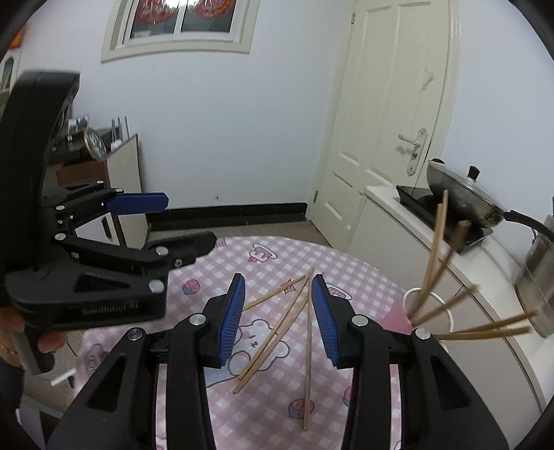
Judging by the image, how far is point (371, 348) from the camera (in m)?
0.06

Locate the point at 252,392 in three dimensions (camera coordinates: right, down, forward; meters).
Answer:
(-0.027, 0.190, 0.189)

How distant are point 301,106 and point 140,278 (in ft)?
5.31

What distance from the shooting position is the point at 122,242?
2.982 ft

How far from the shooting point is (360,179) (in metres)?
1.29

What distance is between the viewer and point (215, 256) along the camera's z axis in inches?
14.56

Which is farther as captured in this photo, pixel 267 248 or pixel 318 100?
pixel 318 100

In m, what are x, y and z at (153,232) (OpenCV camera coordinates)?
(-0.931, 0.057, 1.438)

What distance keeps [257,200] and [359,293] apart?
1487 mm

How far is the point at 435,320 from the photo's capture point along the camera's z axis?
1.220 ft

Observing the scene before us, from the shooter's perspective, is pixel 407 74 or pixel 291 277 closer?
pixel 291 277

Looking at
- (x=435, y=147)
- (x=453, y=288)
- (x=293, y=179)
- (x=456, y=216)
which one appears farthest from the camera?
(x=293, y=179)

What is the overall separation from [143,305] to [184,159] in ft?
4.97

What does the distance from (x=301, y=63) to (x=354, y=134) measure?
2.125ft

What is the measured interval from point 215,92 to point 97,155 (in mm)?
857

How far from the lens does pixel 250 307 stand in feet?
0.96

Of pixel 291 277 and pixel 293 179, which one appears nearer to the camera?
pixel 291 277

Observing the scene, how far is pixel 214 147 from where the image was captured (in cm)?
140.3

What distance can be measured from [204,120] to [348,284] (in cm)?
136.6

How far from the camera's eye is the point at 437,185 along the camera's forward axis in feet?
1.57

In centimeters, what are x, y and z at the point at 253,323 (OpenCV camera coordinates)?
(-3.2, 13.4, 27.2)

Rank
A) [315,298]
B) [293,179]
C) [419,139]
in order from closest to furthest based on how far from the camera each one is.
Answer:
1. [315,298]
2. [419,139]
3. [293,179]

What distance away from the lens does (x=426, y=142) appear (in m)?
0.79
